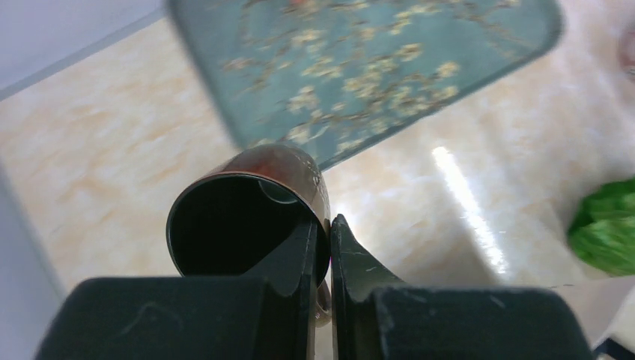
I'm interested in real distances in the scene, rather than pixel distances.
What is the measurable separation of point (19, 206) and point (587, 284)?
2.476ft

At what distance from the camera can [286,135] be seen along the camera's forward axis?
42.0cm

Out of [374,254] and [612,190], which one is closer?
[374,254]

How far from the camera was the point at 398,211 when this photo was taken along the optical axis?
42.4 centimetres

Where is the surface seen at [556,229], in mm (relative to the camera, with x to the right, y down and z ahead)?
(309, 65, 423)

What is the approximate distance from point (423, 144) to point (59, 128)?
48.3 cm

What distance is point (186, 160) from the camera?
42.5 centimetres

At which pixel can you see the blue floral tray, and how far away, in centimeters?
(374, 52), 41.9 centimeters

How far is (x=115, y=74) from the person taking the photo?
0.427 metres

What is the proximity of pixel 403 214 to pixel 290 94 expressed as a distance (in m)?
0.215

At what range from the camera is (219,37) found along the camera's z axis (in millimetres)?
421

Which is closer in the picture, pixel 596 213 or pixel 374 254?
pixel 374 254

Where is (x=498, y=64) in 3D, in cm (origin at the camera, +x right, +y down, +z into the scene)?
(23.0, -15.1, 42.1)

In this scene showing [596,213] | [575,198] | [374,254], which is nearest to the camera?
[374,254]

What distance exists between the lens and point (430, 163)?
16.71 inches

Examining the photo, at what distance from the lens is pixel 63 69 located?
427 mm

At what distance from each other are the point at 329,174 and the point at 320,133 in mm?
54

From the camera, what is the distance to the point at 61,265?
0.424 m

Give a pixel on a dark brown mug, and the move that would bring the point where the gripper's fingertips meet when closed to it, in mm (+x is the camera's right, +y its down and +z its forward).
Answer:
(288, 161), offset (-15, -27, -6)
